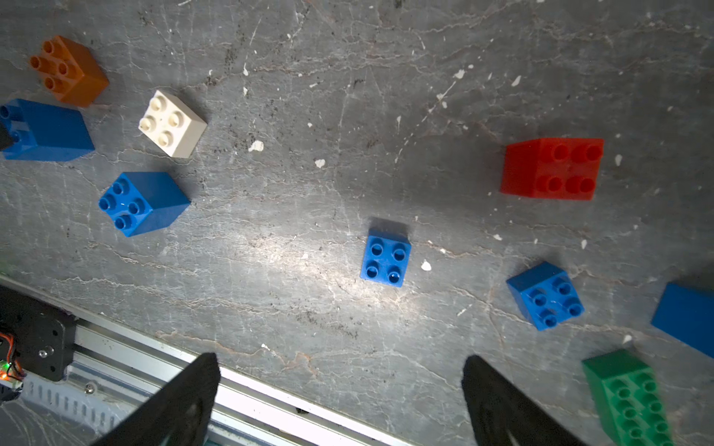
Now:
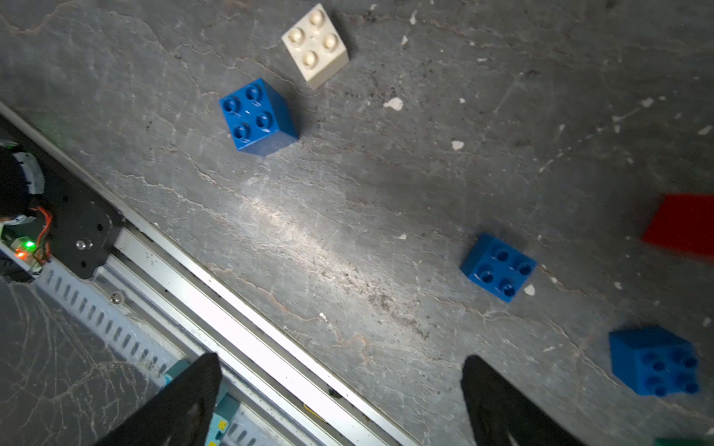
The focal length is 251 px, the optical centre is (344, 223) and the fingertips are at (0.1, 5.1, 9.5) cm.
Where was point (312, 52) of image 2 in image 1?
[165, 132]
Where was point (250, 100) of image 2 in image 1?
[120, 194]
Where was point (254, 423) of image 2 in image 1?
out of view
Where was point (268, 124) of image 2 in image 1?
[141, 209]
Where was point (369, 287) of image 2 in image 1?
[293, 308]
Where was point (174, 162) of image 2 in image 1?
[99, 256]
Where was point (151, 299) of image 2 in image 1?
[120, 379]
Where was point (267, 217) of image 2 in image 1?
[189, 277]
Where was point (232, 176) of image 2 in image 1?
[149, 251]
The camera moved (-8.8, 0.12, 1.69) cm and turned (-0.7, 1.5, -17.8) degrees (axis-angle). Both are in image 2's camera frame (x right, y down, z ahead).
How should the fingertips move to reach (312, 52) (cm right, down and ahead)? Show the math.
Same point in image 1: (165, 132)
Lens distortion: small
Corrected for the turn = (165, 132) rotated by (0.7, -1.5, 17.8) degrees = (192, 74)
Shift in x = 192 - 312 = -120 px
Pixels from centre = 192 - 344 = -152 px
Depth = (focal length × move right - pixels from centre × move ahead) / shift = (251 × (-8.8) - (-152) × 1.69) / (-120) = (-2208.8 - (-256.88)) / (-120) = -1951.92 / (-120) = 16.3 cm
Right of the camera ≈ -2.1 cm
Down from the camera ≈ -10.4 cm
From the fingertips = (right, down, depth) - fingertips = (-2.1, -10.4, 16.3) - (0.1, 5.1, 9.5) = (-2.2, -15.5, 6.8) cm
Would closing now pinch that exact spot? no
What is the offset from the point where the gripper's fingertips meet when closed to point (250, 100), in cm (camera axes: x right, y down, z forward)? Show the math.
Same point in image 1: (120, 194)
Lens distortion: small
Corrected for the turn = (120, 194) rotated by (0.7, -1.5, 17.8) degrees = (128, 120)
Shift in x = 128 - 250 = -122 px
Pixels from centre = 128 - 344 = -216 px
Depth = (focal length × move right - pixels from centre × move ahead) / shift = (251 × (-8.8) - (-216) × 1.69) / (-122) = (-2208.8 - (-365.04)) / (-122) = -1843.76 / (-122) = 15.1 cm
Right of the camera ≈ -5.7 cm
Down from the camera ≈ -6.9 cm
From the fingertips = (right, down, depth) - fingertips = (-5.7, -6.9, 15.1) - (0.1, 5.1, 9.5) = (-5.8, -12.0, 5.6) cm
Would closing now pinch that exact spot? no
